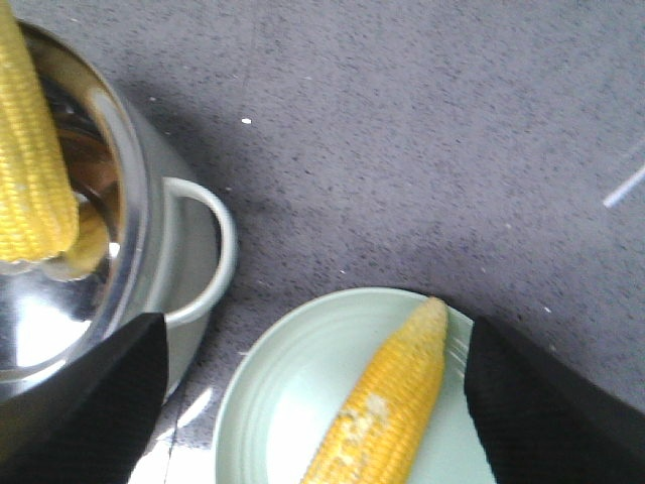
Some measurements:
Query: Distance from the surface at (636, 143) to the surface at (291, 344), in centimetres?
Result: Approximately 28.1 centimetres.
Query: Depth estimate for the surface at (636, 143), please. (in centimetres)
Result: Approximately 35.7 centimetres.
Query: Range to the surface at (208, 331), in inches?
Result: Approximately 13.0 inches.
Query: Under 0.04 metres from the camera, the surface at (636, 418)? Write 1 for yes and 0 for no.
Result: 0
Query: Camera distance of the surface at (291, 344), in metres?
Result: Approximately 0.307 metres.
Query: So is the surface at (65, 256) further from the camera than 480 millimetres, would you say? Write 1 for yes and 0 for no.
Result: 0
